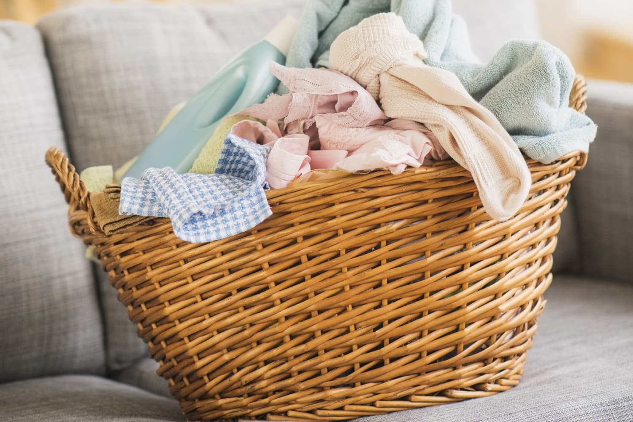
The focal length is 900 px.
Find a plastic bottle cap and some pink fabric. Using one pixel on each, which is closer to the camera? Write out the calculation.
Plastic bottle cap: pixel (283, 34), depth ≈ 99.1 cm
Pink fabric: pixel (335, 125), depth ≈ 85.5 cm
Comparison: 85.5 < 99.1
Closer to the camera: pink fabric
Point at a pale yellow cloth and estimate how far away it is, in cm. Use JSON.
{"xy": [434, 106], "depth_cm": 81.3}
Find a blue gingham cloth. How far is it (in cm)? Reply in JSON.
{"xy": [205, 194], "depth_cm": 78.4}
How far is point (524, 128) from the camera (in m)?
0.842
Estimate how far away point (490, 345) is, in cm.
86.8
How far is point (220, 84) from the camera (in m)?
0.981
